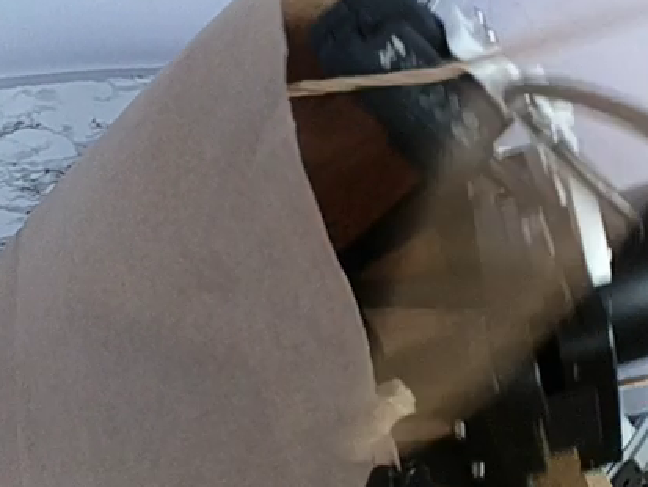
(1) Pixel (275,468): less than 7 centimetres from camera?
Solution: no
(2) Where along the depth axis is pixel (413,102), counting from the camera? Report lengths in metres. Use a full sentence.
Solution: Pixel (413,102) is at a depth of 0.109 metres.
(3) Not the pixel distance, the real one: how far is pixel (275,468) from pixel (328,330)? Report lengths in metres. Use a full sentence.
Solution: Between pixel (275,468) and pixel (328,330), the distance is 0.033 metres.
